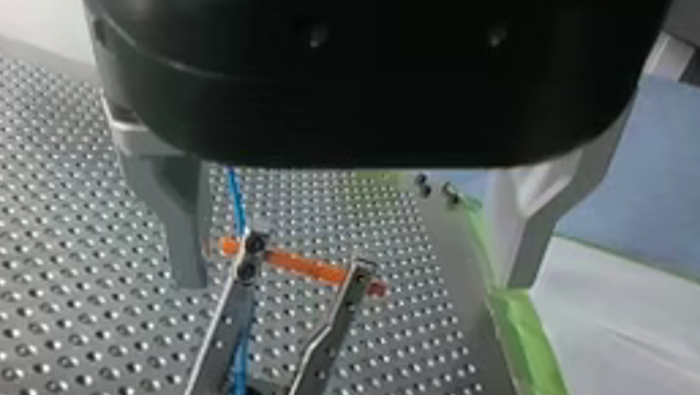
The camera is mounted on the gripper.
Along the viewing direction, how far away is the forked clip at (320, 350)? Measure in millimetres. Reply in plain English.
Looking through the camera, the forked clip at (320, 350) is about 193 mm away.
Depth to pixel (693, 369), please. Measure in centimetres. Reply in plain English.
Pixel (693, 369) lies at roughly 69.2 cm from the camera.
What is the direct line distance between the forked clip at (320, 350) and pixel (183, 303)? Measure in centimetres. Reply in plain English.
The distance of the forked clip at (320, 350) from pixel (183, 303) is about 28.8 cm.
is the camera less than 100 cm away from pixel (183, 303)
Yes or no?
yes
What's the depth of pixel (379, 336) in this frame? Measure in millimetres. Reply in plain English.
The z-distance from the camera to pixel (379, 336) is 519 mm.
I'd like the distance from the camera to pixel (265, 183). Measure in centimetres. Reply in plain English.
In this image, the depth of pixel (265, 183) is roughly 68.5 cm.
